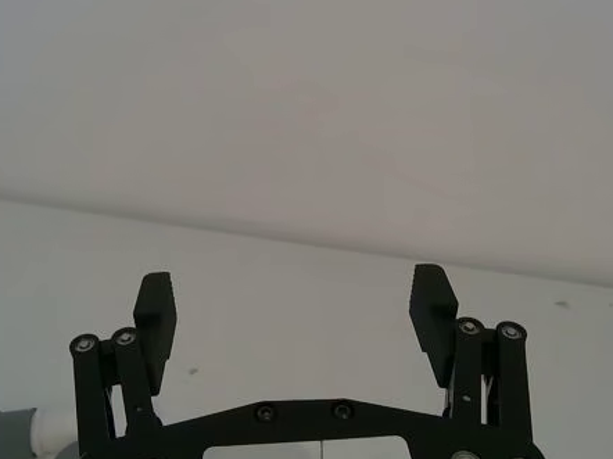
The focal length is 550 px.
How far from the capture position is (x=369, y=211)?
404mm

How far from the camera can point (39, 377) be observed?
0.293 metres

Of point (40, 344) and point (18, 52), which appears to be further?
point (18, 52)

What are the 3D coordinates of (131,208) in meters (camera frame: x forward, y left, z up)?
(0.446, 0.146, 0.017)

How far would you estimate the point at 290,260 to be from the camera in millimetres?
402

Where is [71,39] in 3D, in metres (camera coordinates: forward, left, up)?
(0.379, 0.169, 0.136)

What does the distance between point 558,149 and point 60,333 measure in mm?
338

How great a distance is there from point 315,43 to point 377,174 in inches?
3.92

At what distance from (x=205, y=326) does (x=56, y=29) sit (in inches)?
9.38

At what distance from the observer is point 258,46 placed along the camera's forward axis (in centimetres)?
35.0

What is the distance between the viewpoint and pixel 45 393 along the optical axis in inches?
11.25

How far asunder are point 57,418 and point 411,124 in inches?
10.62

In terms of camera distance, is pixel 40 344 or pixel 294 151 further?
pixel 294 151

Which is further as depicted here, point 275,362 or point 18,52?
point 18,52

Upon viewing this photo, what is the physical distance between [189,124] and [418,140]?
16.3 centimetres

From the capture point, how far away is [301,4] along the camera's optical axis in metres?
0.331

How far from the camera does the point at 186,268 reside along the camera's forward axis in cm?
38.5

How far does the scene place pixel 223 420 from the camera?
11.2 centimetres

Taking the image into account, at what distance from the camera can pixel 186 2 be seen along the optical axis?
13.58 inches

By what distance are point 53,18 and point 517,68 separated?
31.4 centimetres

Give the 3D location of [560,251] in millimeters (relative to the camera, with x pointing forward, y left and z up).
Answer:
(410, -186, -16)
